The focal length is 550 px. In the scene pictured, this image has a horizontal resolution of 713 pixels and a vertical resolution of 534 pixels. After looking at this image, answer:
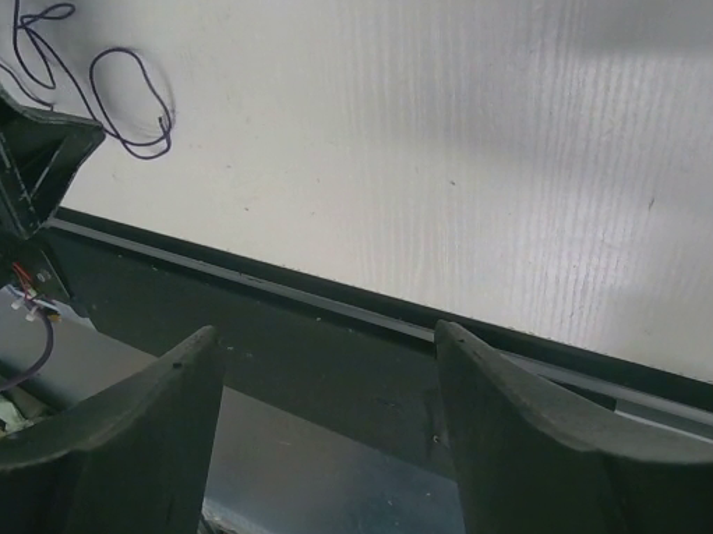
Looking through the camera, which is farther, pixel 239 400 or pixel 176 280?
pixel 239 400

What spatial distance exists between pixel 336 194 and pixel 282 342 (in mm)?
150

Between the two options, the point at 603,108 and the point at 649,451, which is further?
the point at 603,108

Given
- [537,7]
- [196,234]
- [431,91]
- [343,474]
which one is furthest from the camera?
[343,474]

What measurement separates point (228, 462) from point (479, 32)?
559mm

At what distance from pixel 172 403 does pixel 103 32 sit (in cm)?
26.6

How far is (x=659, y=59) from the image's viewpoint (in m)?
0.181

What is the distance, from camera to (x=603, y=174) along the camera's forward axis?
214 mm

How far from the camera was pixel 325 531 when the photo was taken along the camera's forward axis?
61.1 cm

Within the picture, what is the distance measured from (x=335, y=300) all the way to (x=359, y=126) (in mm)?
128

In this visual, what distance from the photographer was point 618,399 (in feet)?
0.947

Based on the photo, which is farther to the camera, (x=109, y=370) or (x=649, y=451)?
(x=109, y=370)

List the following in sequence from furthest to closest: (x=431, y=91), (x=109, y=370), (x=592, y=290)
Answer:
(x=109, y=370)
(x=592, y=290)
(x=431, y=91)

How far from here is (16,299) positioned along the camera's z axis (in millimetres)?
623

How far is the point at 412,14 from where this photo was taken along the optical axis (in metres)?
0.209

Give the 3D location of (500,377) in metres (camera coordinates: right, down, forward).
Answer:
(0.027, 0.021, 0.104)

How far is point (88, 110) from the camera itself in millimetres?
341

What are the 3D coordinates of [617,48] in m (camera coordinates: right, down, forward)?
(0.087, -0.073, 0.185)

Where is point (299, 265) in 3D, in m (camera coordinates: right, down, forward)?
(-0.036, -0.001, 0.339)

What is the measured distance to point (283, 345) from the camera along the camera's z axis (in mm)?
398

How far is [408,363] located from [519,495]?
25.7cm

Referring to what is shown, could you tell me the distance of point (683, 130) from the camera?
0.191 metres

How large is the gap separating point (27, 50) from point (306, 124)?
205 mm
